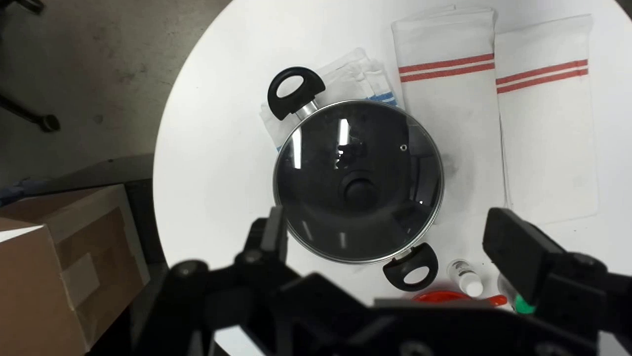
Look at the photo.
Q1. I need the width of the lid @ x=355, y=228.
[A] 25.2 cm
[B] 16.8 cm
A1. A

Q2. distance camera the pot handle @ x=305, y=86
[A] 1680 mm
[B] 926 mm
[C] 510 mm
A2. C

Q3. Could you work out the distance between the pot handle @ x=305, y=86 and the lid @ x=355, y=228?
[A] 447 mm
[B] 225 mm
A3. B

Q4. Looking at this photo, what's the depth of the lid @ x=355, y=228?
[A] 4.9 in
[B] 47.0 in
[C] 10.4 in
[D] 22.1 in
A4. D

